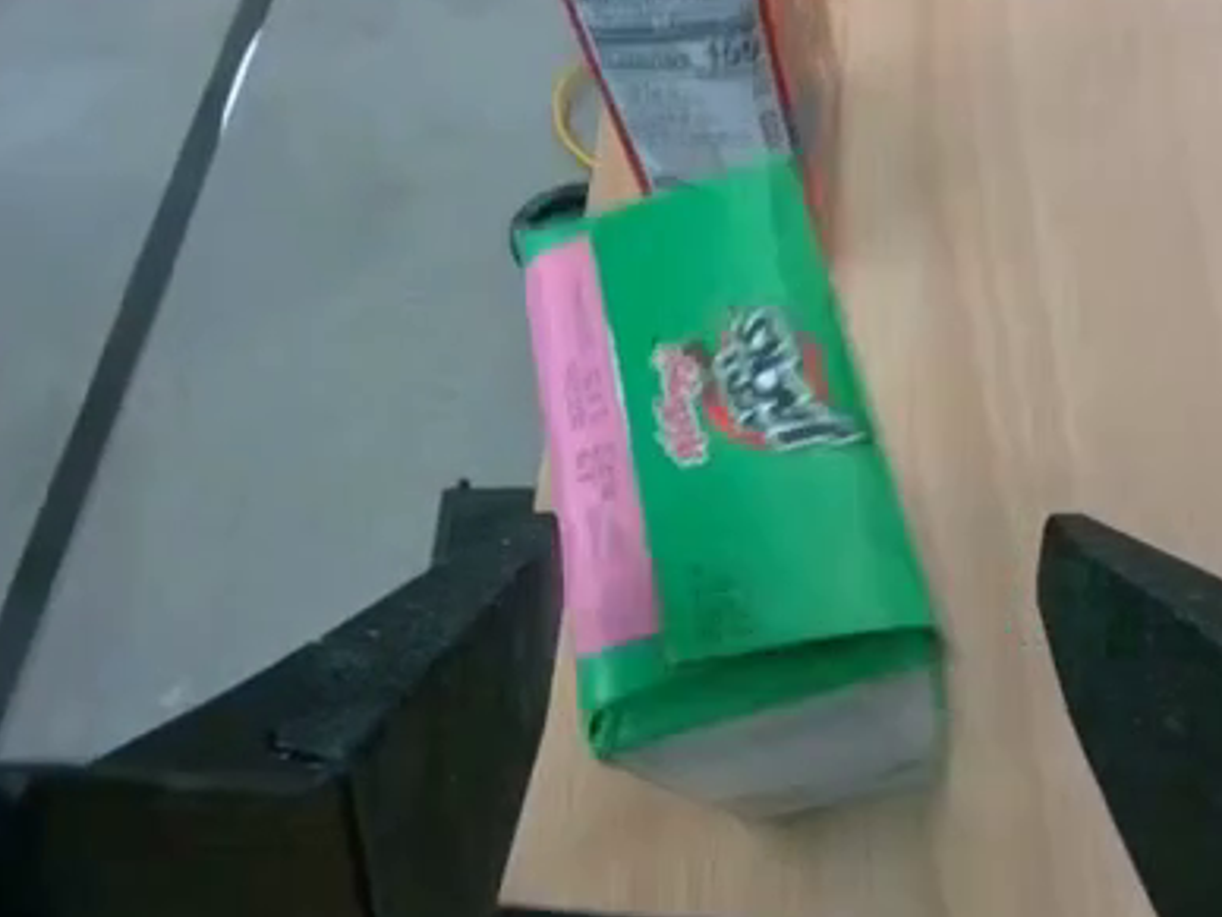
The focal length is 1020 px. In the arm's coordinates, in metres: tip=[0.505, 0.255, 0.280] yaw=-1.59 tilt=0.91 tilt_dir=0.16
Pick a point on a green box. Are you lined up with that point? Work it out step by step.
Green box: pixel (751, 483)
Going straight down, the gripper lands at: (808, 562)
Offset right in the image ≈ -0.006 m
Offset up in the image ≈ 0.010 m
Image right, in the arm's axes = (cos(yaw), sin(yaw)) = (cos(-1.59), sin(-1.59)) = (-0.019, -1.000)
Image up, in the arm's axes = (-sin(yaw), cos(yaw)) = (1.000, -0.019)
Move = offset right · image right + offset up · image up = -0.006 · (-0.019, -1.000) + 0.010 · (1.000, -0.019) = (0.010, 0.006) m
Goal = tip + move = (0.505, 0.255) + (0.010, 0.006) = (0.515, 0.261) m
Length of the move = √(0.010² + 0.006²) = 0.012 m
Lined up (within 0.02 m)? 0.012 < 0.02, so yes
